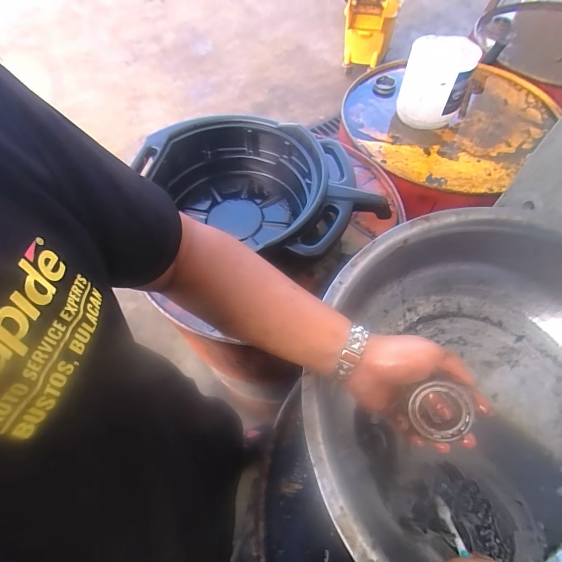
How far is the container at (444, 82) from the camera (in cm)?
81.0
